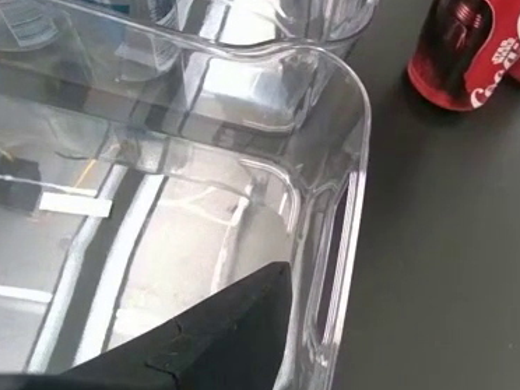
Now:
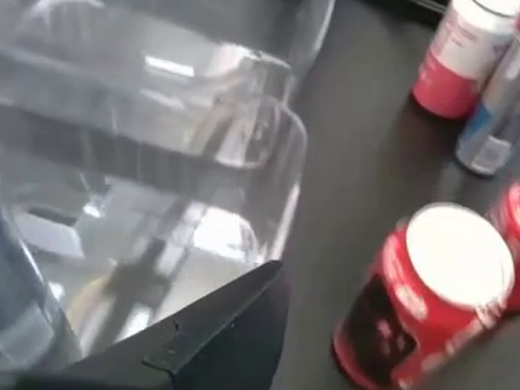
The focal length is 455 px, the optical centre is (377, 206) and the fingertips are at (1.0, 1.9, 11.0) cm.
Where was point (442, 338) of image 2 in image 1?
[516, 10]
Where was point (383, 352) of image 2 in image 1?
[460, 44]
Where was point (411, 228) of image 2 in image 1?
out of view
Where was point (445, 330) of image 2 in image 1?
out of view
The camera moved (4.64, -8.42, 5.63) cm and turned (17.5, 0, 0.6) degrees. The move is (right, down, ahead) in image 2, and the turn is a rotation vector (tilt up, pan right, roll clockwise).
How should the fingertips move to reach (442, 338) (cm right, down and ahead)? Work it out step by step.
In image 1: (516, 10)
Lens distortion: small
Without the rotation = (516, 10) rotated by (-17.5, 0, -0.6) degrees = (504, 158)
Disparity in y = 158 − 338 = -180 px
Pixels from centre = 158 − 206 = -48 px
Depth = (focal length × move down − pixels from centre × move ahead) ÷ disparity = (455 × (-8.42) − (-48) × 5.63) ÷ (-180) = (-3831.1 − (-270.24)) ÷ (-180) = -3560.86 ÷ (-180) = 19.8 cm
Right of the camera = (x − centre x) × depth ÷ focal length = (442 − 377) × 19.8 ÷ 455 = 2.8 cm
Down from the camera = (y − centre y) × depth ÷ focal length = (338 − 206) × 19.8 ÷ 455 = 5.7 cm
From the fingertips = (right, down, depth) − fingertips = (2.8, 5.7, 19.8) − (1.0, 1.9, 11.0) = (1.8, 3.8, 8.8) cm
Between the fingers? no
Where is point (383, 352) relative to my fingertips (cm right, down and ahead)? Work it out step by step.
In image 1: (460, 44)
Lens distortion: small
Without the rotation = (460, 44) rotated by (-17.5, 0, -0.6) degrees = (454, 189)
Disparity in y = 189 − 352 = -163 px
Pixels from centre = 189 − 206 = -17 px
Depth = (focal length × move down − pixels from centre × move ahead) ÷ disparity = (455 × (-8.42) − (-17) × 5.63) ÷ (-163) = (-3831.1 − (-95.71)) ÷ (-163) = -3735.39 ÷ (-163) = 22.9 cm
Right of the camera = (x − centre x) × depth ÷ focal length = (383 − 377) × 22.9 ÷ 455 = 0.3 cm
Down from the camera = (y − centre y) × depth ÷ focal length = (352 − 206) × 22.9 ÷ 455 = 7.3 cm
From the fingertips = (right, down, depth) − fingertips = (0.3, 7.3, 22.9) − (1.0, 1.9, 11.0) = (-0.7, 5.4, 11.9) cm
Between the fingers? no
